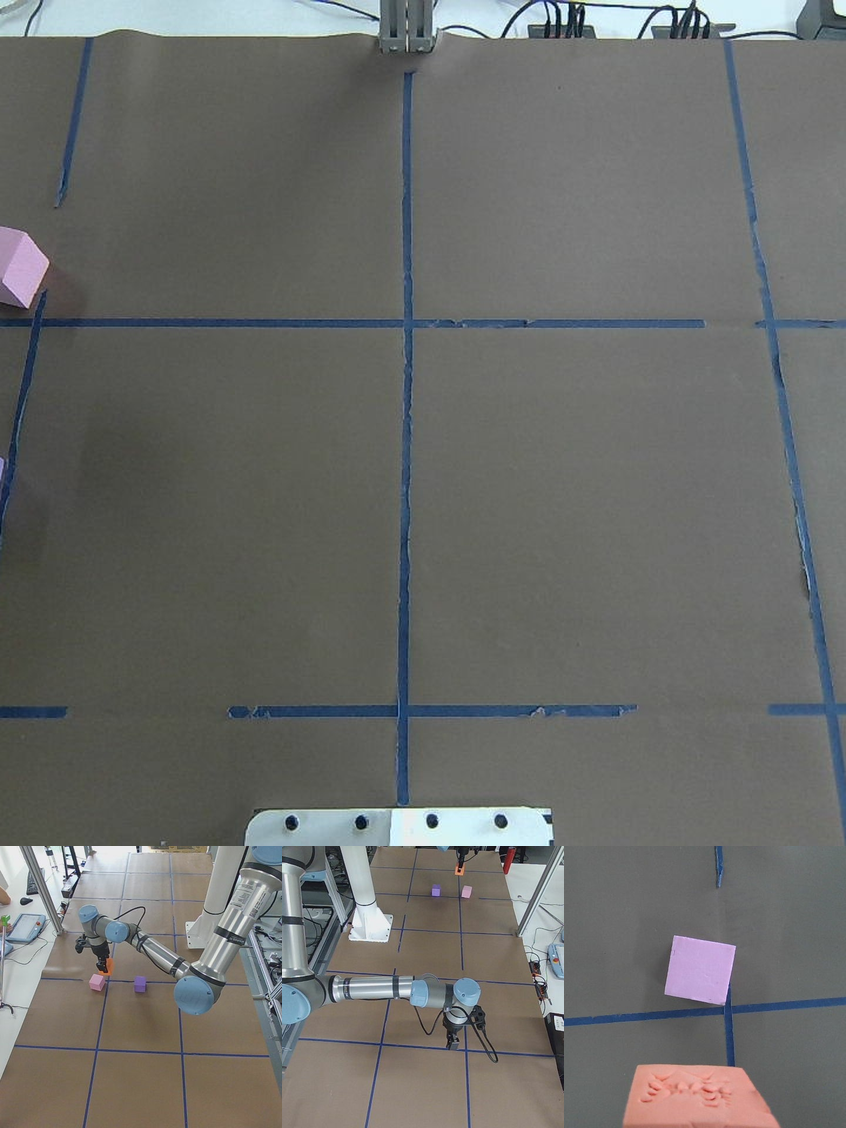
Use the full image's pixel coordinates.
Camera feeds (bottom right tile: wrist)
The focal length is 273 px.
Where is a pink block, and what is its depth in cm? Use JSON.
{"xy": [700, 969], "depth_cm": 26.9}
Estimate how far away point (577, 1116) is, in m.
0.35
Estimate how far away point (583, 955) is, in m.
0.33
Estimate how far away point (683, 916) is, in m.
0.32
